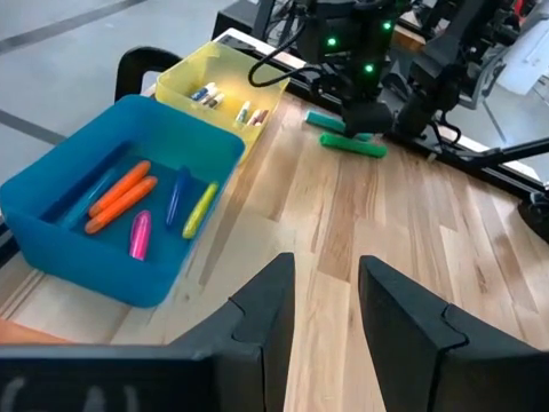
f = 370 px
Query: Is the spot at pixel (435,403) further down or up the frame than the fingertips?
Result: down
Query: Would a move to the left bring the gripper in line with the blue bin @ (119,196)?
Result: yes
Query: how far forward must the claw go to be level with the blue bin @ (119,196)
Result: 9.0 in
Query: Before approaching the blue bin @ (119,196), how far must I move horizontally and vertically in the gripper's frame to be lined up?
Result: 7.0 in to the left and 1.9 in down
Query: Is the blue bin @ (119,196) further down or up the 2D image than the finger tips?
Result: up
